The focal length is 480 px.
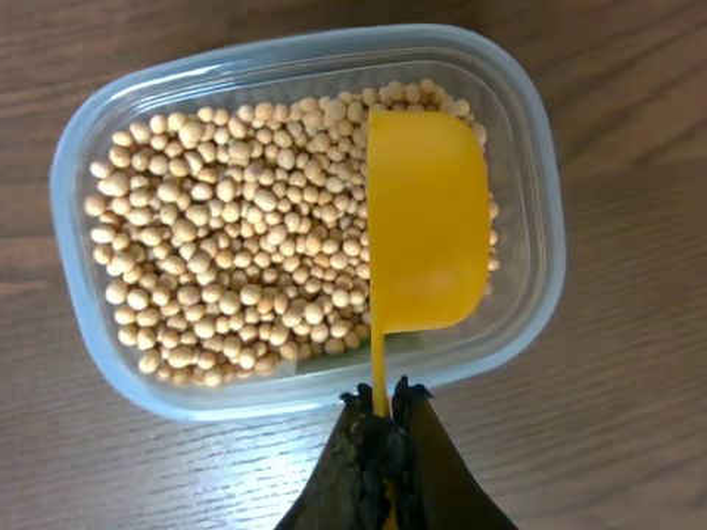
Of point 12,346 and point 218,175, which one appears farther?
point 12,346

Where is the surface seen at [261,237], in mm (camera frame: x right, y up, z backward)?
(-32, 10, -170)

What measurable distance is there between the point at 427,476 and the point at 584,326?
19.6 centimetres

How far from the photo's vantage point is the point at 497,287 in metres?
0.180

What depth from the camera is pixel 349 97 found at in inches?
6.69

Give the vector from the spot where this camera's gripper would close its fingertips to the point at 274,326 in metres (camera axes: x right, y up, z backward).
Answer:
(-0.031, 0.013, -0.075)

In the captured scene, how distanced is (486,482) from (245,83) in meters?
0.214

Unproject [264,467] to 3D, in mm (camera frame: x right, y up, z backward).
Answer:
(-43, -99, -236)

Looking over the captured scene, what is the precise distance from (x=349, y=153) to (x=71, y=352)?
16.4 cm

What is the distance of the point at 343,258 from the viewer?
17.8cm

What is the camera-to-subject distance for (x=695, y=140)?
22.4cm

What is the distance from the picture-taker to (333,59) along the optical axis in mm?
155

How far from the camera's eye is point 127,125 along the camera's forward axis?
0.153 meters

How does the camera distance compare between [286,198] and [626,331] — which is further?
[626,331]

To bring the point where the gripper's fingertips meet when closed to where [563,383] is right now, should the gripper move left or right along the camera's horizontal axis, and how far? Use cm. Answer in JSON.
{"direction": "right", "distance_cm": 10.1}

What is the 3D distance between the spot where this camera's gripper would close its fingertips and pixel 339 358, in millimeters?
77

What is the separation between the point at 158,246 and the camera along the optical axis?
0.524 feet

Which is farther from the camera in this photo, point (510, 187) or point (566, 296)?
point (566, 296)

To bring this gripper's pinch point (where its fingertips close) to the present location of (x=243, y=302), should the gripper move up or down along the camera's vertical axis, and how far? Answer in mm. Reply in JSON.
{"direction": "up", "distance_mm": 21}

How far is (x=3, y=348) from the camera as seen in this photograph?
228mm

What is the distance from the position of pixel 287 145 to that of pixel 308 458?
15.3 centimetres

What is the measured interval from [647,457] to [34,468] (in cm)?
30.4

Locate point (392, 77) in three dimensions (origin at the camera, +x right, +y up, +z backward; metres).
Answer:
(0.014, 0.066, -0.166)

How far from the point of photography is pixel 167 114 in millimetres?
155

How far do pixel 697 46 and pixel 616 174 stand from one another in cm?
7.2
